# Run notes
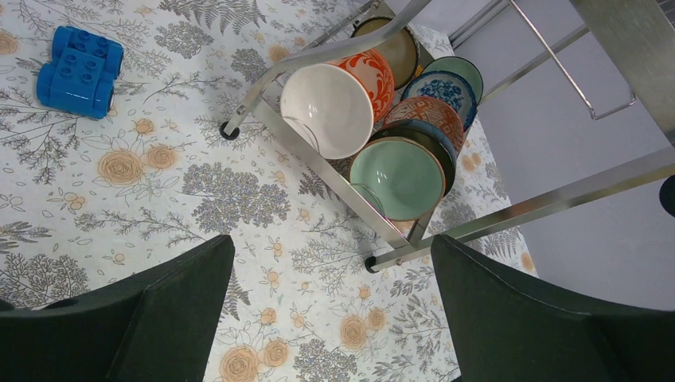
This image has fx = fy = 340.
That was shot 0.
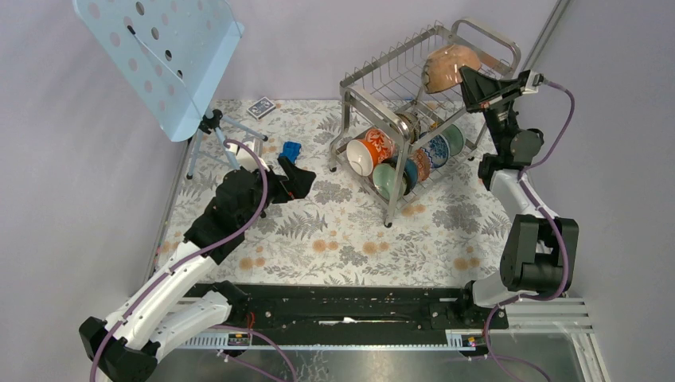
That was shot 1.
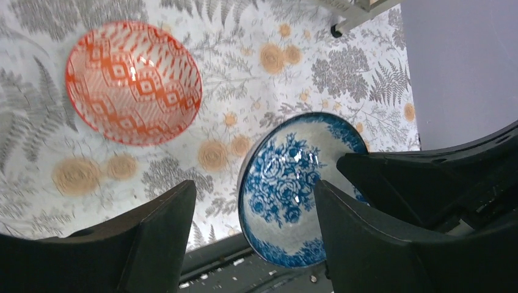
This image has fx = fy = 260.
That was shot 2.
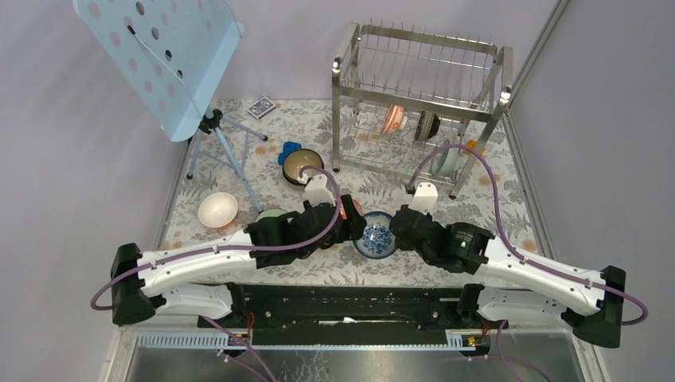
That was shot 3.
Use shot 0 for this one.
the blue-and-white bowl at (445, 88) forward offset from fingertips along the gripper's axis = 379mm
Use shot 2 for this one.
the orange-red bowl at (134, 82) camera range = 284mm
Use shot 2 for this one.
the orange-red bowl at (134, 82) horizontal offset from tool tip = 135mm left
